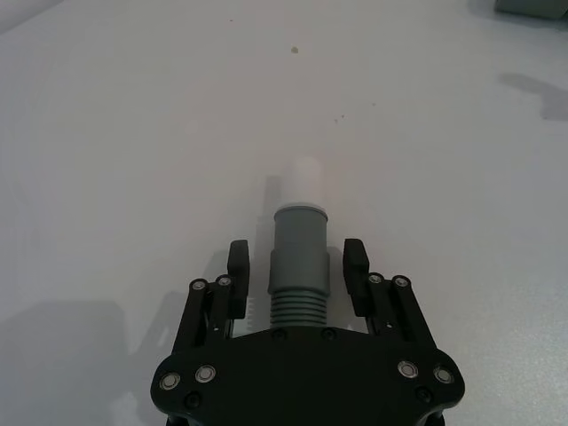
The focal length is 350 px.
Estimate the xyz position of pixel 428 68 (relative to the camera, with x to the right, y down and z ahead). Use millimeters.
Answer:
(94, -94, 225)

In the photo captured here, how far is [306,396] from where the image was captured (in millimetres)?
93

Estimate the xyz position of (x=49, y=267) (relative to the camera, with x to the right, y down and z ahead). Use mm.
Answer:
(-119, 27, 176)

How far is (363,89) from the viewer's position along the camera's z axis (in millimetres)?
219

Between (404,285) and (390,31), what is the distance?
0.190 m

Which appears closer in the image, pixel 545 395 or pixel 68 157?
pixel 545 395

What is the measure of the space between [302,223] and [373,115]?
0.305 ft

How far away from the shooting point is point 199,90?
0.227m

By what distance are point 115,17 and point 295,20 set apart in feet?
0.480

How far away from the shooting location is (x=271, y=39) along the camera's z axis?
0.804 ft

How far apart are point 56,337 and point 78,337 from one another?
1.1 cm

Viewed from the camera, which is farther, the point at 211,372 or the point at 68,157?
the point at 68,157

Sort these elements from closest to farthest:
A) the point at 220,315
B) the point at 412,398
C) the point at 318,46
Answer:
1. the point at 412,398
2. the point at 220,315
3. the point at 318,46

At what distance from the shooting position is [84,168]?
8.00 inches

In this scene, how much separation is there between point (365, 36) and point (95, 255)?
222mm

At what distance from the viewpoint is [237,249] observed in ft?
0.515

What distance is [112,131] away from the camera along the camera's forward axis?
0.216 meters

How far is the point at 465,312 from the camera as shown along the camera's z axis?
0.159 metres

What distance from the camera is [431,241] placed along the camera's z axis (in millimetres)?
174

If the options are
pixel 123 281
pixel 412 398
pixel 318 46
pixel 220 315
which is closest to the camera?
pixel 412 398

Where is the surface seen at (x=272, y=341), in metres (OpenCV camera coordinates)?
(-0.004, 0.040, 0.110)

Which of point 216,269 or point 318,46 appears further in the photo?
point 318,46

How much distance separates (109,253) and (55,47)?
0.192 m
